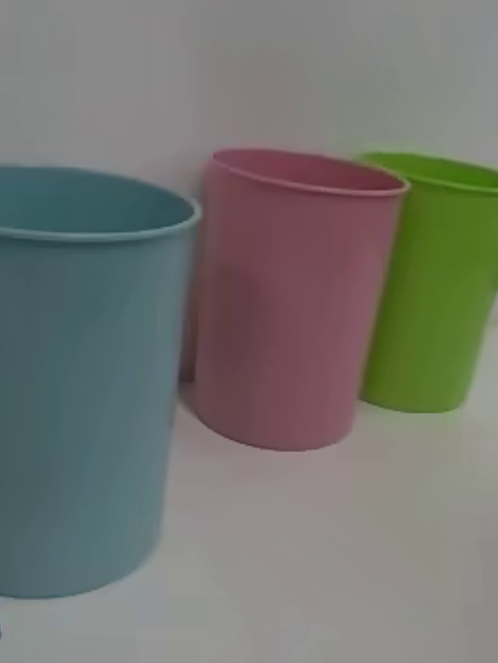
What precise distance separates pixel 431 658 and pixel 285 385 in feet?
0.809

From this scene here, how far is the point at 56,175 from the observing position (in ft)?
1.611

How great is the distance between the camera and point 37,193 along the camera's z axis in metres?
0.488

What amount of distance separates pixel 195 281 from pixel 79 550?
279mm

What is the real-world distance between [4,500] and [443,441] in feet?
1.306

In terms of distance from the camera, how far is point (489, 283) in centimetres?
67.7

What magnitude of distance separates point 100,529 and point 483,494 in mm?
314

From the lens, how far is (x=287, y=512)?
539 millimetres

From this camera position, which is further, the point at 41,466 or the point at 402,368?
the point at 402,368

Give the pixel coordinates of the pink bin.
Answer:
[291,296]

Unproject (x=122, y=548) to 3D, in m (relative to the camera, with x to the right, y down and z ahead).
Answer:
(-0.075, 0.130, 0.446)

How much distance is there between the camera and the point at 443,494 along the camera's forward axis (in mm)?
581

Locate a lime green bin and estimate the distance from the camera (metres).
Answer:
(441,275), 0.656 metres

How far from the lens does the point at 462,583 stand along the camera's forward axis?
1.564 feet

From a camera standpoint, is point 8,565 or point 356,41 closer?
point 8,565

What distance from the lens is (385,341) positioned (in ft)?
2.259

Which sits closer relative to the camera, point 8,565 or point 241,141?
point 8,565

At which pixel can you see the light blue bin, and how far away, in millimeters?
(41, 373), 380 millimeters

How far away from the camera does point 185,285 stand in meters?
0.426

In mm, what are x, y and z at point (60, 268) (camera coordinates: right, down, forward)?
(-87, -29, 357)
